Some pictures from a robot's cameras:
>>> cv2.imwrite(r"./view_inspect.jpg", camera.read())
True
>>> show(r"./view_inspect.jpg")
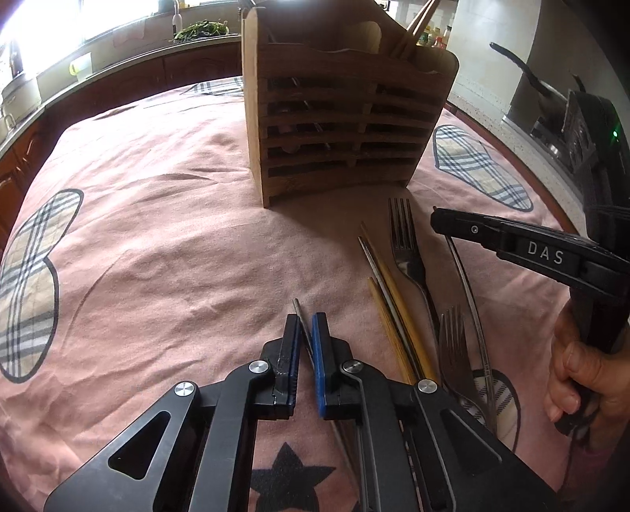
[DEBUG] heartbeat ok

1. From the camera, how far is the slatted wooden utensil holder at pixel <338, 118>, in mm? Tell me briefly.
I'd say 132 mm.
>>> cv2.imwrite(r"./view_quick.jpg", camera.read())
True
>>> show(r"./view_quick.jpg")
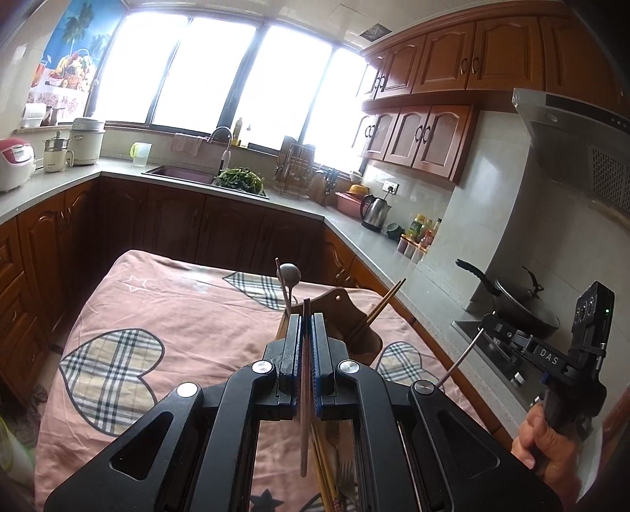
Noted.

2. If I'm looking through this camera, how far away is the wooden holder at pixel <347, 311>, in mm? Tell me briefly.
The camera is 365 mm from the wooden holder at pixel <347, 311>.
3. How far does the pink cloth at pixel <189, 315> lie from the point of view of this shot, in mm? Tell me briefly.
Maybe 431 mm.
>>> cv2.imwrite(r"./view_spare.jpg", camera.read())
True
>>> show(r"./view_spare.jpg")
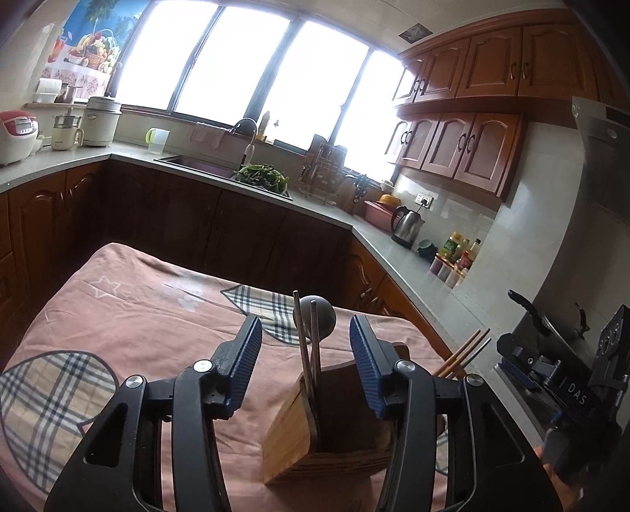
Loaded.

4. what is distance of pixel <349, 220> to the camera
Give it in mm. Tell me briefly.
Looks like 1404 mm.
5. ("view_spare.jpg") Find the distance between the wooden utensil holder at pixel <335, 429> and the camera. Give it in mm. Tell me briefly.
Looks like 165 mm.
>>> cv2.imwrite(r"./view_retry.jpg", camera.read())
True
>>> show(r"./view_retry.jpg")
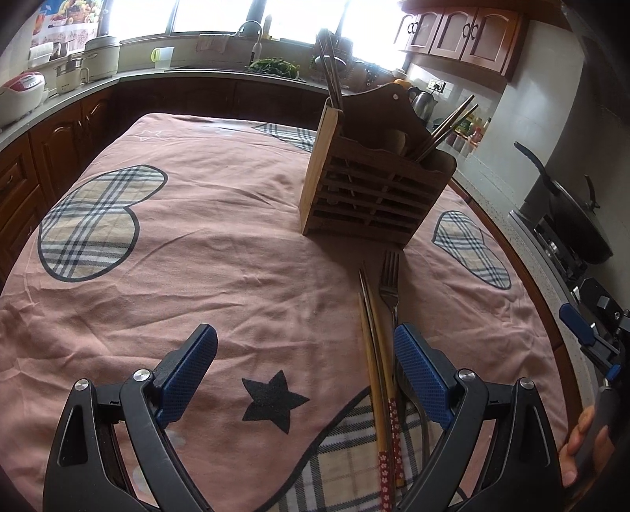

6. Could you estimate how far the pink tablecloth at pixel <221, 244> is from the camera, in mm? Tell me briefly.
Close to 220 mm.
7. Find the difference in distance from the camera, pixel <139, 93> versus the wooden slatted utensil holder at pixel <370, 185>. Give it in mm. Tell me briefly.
Pixel <139, 93> sits 628 mm further back.
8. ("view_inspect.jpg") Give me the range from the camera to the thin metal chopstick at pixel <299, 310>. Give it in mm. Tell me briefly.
Maybe 131 mm.
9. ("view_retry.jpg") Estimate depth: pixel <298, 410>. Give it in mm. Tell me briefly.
141 mm from the camera.
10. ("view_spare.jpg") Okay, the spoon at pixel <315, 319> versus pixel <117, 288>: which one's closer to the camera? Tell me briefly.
The spoon at pixel <315, 319> is the nearer one.
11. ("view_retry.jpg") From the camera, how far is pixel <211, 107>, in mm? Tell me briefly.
I'd say 1042 mm.
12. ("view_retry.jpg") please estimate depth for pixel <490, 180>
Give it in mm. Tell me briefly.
Pixel <490, 180> sits about 710 mm away.
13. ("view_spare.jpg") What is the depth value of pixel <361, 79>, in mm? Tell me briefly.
I'd estimate 1579 mm.
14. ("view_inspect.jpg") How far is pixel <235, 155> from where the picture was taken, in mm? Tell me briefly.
The camera is 208 mm from pixel <235, 155>.
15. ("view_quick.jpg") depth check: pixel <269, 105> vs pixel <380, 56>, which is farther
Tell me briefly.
That would be pixel <269, 105>.
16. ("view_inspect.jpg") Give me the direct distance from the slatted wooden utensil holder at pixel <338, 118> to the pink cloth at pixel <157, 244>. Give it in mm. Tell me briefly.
Estimated: 143 mm.
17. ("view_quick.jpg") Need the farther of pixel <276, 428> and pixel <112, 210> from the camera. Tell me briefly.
Pixel <112, 210>.
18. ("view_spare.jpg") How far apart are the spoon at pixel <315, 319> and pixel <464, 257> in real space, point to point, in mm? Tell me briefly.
Roughly 1164 mm.
